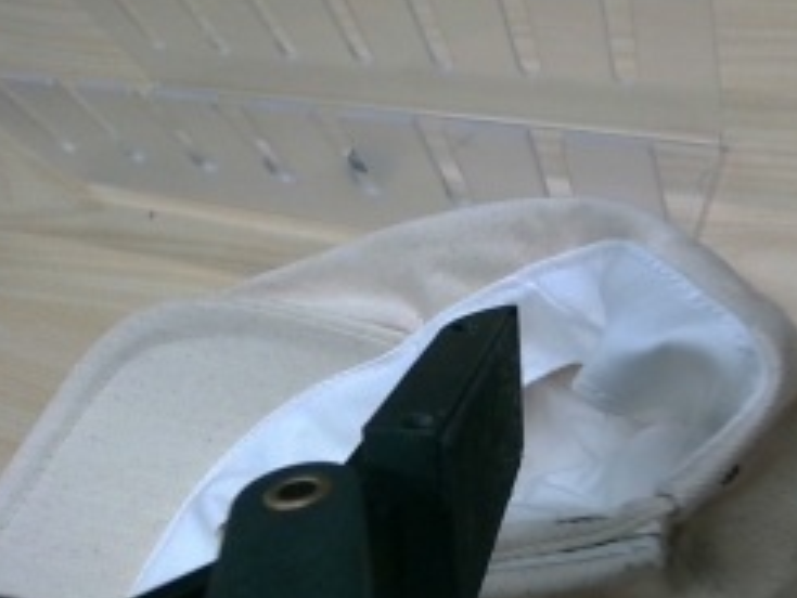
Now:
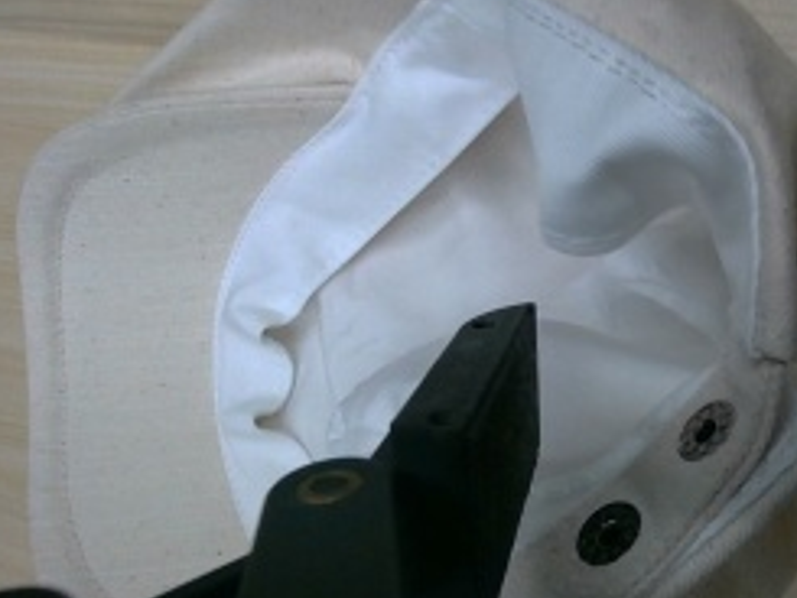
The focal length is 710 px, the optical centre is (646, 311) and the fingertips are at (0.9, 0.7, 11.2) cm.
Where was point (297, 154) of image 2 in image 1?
[338, 376]
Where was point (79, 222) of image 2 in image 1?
[127, 377]
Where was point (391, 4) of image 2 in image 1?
[474, 278]
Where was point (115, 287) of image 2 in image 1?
[117, 442]
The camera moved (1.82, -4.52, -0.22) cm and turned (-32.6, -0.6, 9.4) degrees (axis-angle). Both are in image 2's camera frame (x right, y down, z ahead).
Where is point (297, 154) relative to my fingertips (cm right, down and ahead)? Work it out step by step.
In image 1: (338, 376)
Lens distortion: small
Corrected for the turn = (338, 376) rotated by (32.6, 0.6, -9.4) degrees = (298, 4)
Shift in y = 4 − 154 = -150 px
Pixels from centre = 4 − 311 = -307 px
Depth = (focal length × move down − pixels from centre × move ahead) ÷ shift = (710 × (-4.52) − (-307) × (-0.22)) ÷ (-150) = (-3209.2 − 67.54) ÷ (-150) = -3276.74 ÷ (-150) = 21.8 cm
Right of the camera = (x − centre x) × depth ÷ focal length = (297 − 646) × 21.8 ÷ 710 = -10.7 cm
Down from the camera = (y − centre y) × depth ÷ focal length = (154 − 311) × 21.8 ÷ 710 = -4.8 cm
From the fingertips = (right, down, depth) − fingertips = (-10.7, -4.8, 21.8) − (0.9, 0.7, 11.2) = (-11.6, -5.5, 10.6) cm
Between the fingers? no
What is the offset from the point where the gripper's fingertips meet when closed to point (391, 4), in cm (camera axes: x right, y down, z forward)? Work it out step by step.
In image 1: (474, 278)
Lens distortion: small
Corrected for the turn = (474, 278) rotated by (32.6, 0.6, -9.4) degrees = (405, -149)
Shift in y = -149 − 4 = -153 px
Pixels from centre = -149 − 311 = -460 px
Depth = (focal length × move down − pixels from centre × move ahead) ÷ shift = (710 × (-4.52) − (-460) × (-0.22)) ÷ (-153) = (-3209.2 − 101.2) ÷ (-153) = -3310.4 ÷ (-153) = 21.6 cm
Right of the camera = (x − centre x) × depth ÷ focal length = (391 − 646) × 21.6 ÷ 710 = -7.8 cm
Down from the camera = (y − centre y) × depth ÷ focal length = (4 − 311) × 21.6 ÷ 710 = -9.3 cm
From the fingertips = (right, down, depth) − fingertips = (-7.8, -9.3, 21.6) − (0.9, 0.7, 11.2) = (-8.7, -10.0, 10.4) cm
Between the fingers? no
